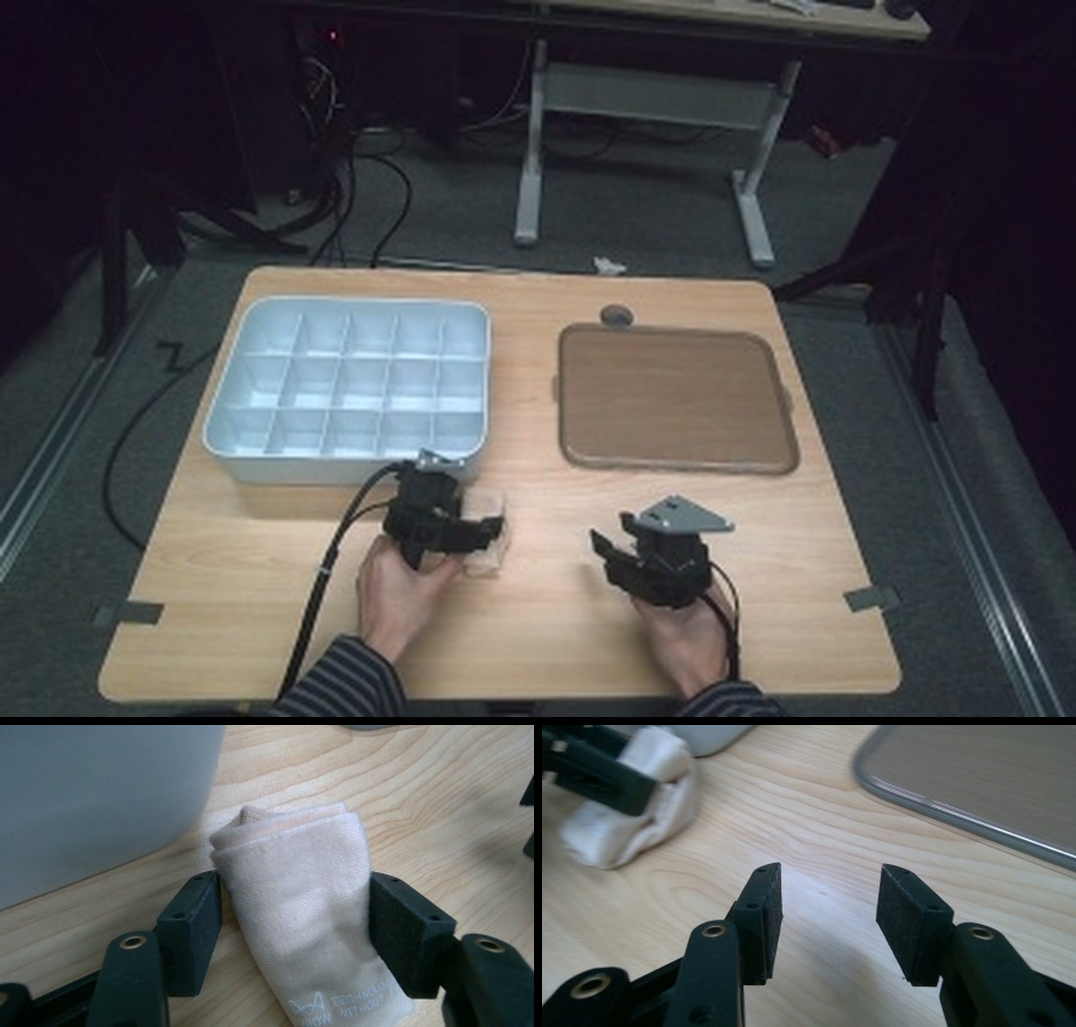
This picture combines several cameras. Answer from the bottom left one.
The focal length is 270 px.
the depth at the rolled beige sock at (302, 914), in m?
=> About 0.079 m.
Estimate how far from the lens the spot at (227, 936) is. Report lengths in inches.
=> Maybe 4.3 in.
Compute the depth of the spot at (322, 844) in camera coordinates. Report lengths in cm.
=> Close to 8.0 cm.
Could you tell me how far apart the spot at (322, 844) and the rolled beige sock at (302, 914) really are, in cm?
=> About 2.1 cm.
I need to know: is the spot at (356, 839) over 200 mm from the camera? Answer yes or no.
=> No.
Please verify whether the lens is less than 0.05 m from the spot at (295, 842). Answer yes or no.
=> No.
